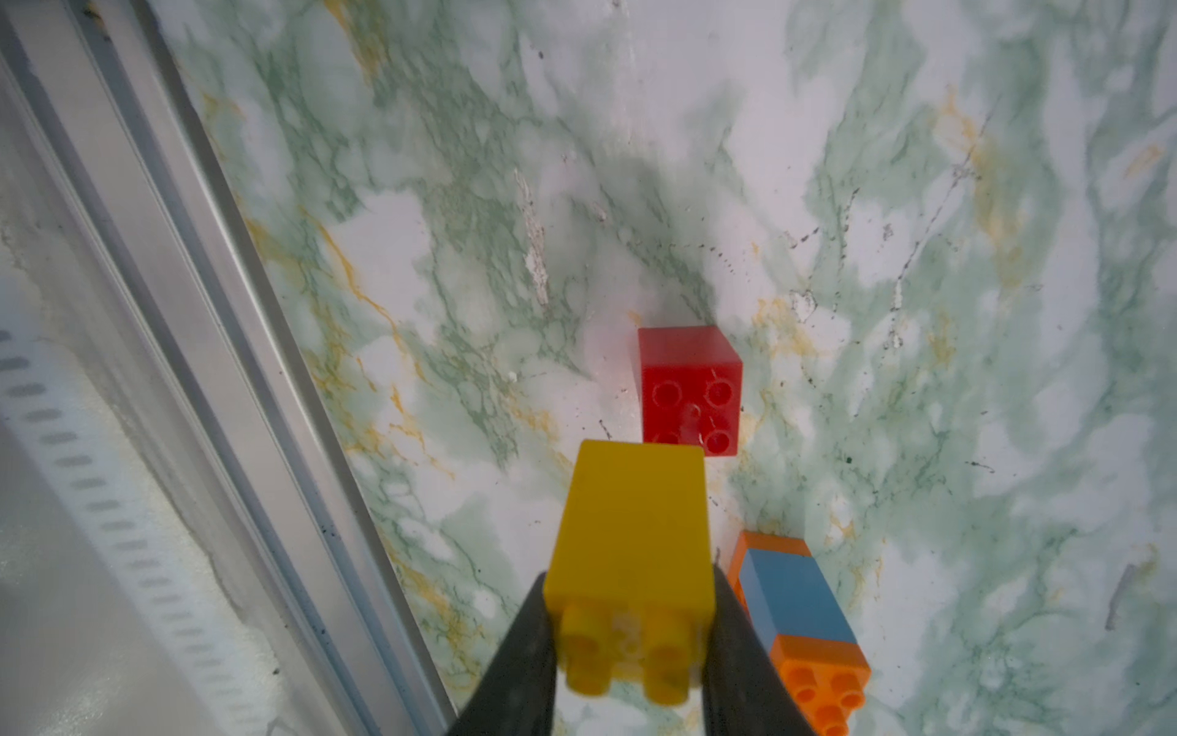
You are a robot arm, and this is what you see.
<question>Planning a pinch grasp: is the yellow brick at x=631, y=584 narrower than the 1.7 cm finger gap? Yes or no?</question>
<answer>No</answer>
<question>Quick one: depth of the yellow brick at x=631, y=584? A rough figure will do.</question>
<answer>It's 8 cm away.</answer>
